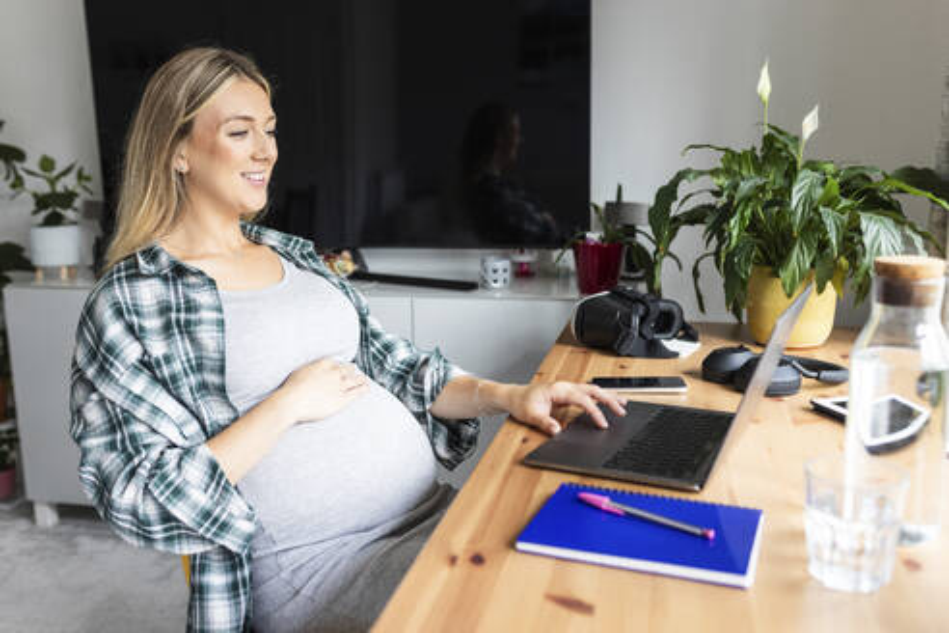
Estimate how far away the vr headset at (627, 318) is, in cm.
167.2
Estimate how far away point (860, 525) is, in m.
0.80
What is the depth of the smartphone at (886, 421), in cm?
86.9
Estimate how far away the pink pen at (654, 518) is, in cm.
90.7
